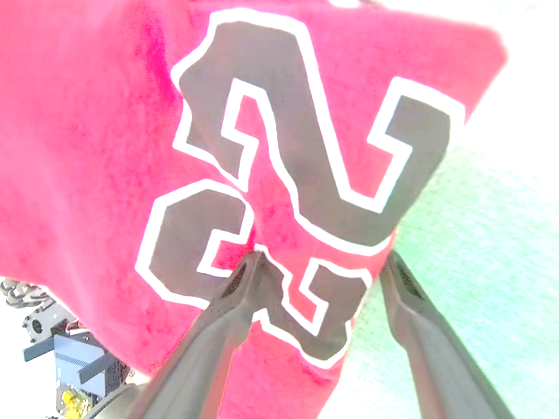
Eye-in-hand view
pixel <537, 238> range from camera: 3 inches
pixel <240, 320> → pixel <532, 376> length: 4 inches
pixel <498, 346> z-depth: 4 inches
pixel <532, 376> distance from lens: 4 inches
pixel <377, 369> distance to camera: 4 inches
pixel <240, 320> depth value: 3 inches
